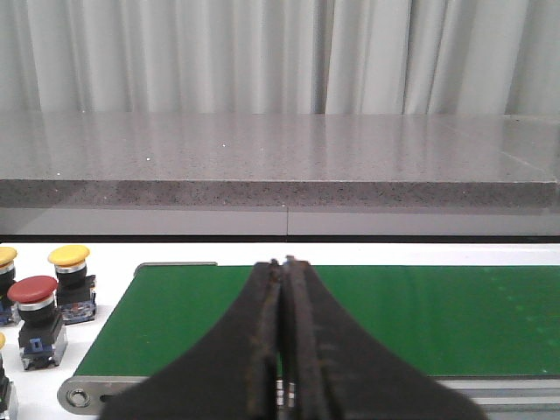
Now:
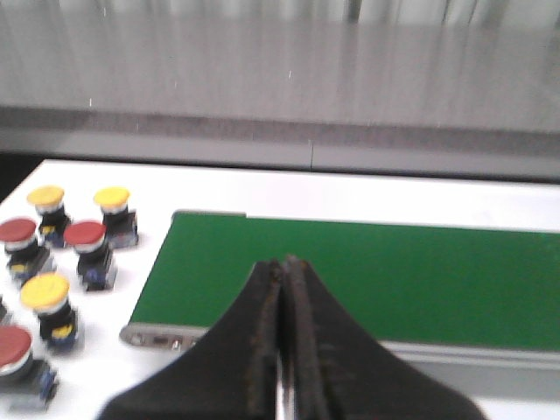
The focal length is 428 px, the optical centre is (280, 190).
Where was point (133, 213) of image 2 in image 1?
[92, 276]
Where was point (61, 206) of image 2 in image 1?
[11, 270]
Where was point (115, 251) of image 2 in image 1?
[66, 324]
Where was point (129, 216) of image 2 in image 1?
[87, 280]
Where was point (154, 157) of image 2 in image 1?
[122, 229]
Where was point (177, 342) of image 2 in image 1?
hidden
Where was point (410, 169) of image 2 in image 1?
[388, 229]
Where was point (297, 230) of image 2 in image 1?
hidden
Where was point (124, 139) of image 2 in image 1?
[91, 211]
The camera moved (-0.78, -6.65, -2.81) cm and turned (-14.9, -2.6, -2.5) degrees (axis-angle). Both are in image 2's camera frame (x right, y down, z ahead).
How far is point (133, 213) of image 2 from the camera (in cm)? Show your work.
Same point in image 1: (92, 276)
Lens distortion: small
Corrected for the turn = (92, 276) rotated by (14.9, 2.6, 2.5) degrees = (116, 155)
Parallax in y = 155 − 213 = -58 px
Pixels from centre = 155 − 190 = -35 px
Depth = (focal length × move down − pixels from centre × move ahead) / parallax = (428 × (-6.65) − (-35) × (-2.81)) / (-58) = (-2846.2 − 98.35) / (-58) = -2944.55 / (-58) = 50.8 cm
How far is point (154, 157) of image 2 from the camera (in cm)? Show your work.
Same point in image 1: (122, 229)
Lens distortion: small
Corrected for the turn = (122, 229) rotated by (14.9, 2.6, 2.5) degrees = (143, 111)
Parallax in y = 111 − 157 = -46 px
Pixels from centre = 111 − 190 = -79 px
Depth = (focal length × move down − pixels from centre × move ahead) / parallax = (428 × (-6.65) − (-79) × (-2.81)) / (-46) = (-2846.2 − 221.99) / (-46) = -3068.19 / (-46) = 66.7 cm
